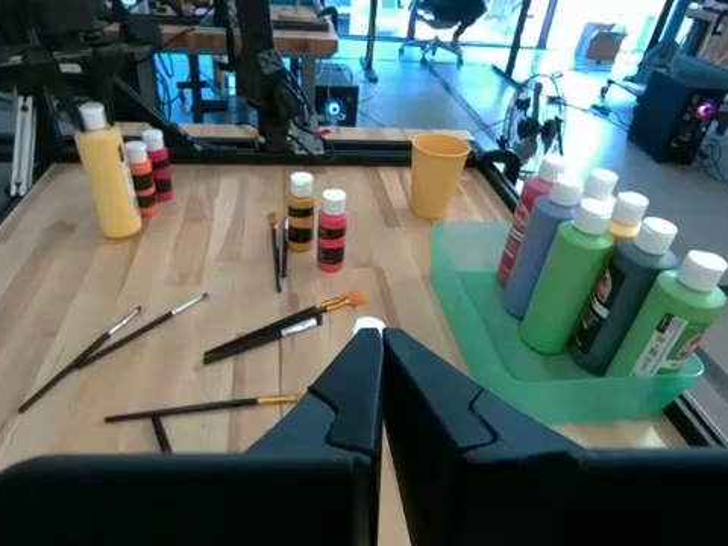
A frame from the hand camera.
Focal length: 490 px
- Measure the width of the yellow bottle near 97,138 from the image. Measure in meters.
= 0.042
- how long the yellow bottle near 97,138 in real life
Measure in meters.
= 0.165
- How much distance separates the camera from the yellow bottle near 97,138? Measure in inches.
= 21.5
